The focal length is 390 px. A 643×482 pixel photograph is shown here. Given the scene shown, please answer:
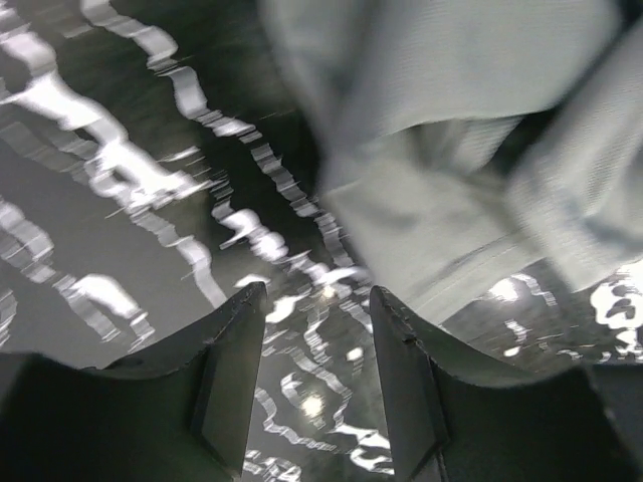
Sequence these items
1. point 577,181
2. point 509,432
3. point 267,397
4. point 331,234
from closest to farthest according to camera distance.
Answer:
point 509,432 → point 577,181 → point 331,234 → point 267,397

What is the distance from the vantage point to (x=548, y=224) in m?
0.146

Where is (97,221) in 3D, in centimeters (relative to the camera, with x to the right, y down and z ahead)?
(-9.1, -0.9, 15.6)

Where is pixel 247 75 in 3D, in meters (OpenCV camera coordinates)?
(-0.027, -0.061, 0.140)

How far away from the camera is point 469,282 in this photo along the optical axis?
17.7 centimetres

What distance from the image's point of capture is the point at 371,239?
0.160 meters

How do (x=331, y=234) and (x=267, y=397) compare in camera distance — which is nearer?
(x=331, y=234)

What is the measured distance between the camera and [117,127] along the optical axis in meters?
0.142

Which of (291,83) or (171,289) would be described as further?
(171,289)

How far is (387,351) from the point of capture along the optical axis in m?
0.116

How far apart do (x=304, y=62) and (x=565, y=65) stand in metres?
0.084

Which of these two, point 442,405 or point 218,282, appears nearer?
point 442,405

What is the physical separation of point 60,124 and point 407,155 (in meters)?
0.126

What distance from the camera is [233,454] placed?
9.9 cm

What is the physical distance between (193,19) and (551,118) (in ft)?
0.415

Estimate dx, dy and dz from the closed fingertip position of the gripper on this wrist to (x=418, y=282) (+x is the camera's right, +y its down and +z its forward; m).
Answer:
(0.045, -0.002, 0.026)

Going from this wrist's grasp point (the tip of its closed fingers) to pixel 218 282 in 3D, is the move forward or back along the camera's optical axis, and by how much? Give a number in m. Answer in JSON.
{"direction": "forward", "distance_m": 0.026}

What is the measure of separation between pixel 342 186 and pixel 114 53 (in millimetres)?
90

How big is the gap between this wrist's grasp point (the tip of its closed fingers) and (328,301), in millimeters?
39

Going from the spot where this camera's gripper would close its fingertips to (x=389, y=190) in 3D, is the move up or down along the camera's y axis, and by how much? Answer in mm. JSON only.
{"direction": "up", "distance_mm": 40}

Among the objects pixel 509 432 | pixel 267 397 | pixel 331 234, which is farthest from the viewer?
pixel 267 397

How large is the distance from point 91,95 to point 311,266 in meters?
0.107

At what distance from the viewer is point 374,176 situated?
145 mm

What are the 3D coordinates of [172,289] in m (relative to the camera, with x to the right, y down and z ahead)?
(-0.067, 0.020, 0.174)

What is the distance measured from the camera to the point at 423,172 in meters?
0.150

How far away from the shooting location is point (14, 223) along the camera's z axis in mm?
153

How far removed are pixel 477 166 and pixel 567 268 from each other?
0.057m
